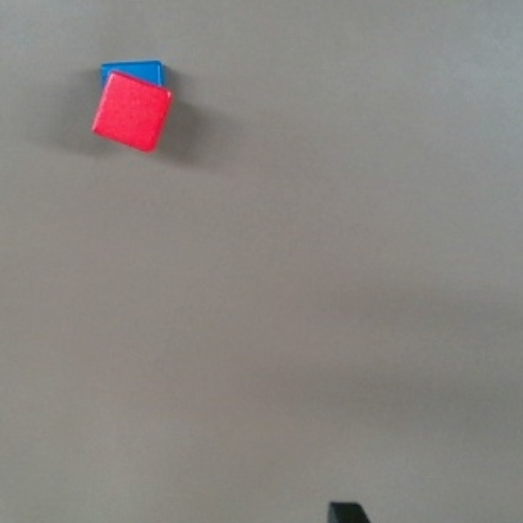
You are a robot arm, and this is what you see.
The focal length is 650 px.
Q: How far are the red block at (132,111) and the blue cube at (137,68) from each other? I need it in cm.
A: 6.2
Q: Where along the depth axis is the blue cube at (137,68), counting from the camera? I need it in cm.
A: 53.6
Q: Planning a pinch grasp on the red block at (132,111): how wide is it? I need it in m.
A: 0.051
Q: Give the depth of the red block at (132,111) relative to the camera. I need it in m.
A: 0.495
